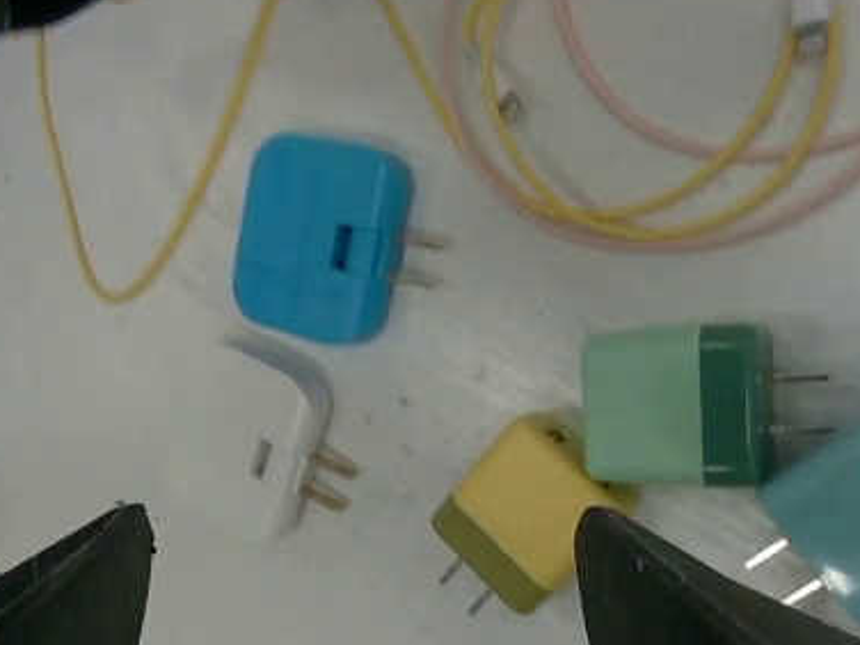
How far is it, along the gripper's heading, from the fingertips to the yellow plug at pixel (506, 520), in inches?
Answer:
2.3 inches.
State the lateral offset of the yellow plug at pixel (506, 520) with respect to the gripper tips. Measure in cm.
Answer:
Right by 4.0 centimetres.
